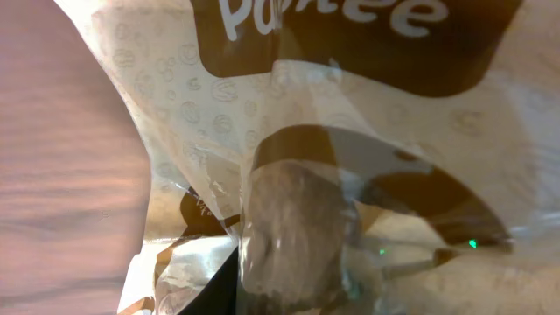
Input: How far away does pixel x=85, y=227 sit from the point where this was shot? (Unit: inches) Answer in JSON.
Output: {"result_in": 5.6}
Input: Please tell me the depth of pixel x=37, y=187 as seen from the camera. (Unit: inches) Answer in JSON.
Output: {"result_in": 5.3}
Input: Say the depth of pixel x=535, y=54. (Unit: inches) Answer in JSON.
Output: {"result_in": 3.6}
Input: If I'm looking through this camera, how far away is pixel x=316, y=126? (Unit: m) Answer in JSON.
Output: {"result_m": 0.102}
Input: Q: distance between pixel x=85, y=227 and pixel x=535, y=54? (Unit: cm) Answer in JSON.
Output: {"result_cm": 20.1}
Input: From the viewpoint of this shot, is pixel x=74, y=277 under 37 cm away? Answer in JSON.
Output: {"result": true}
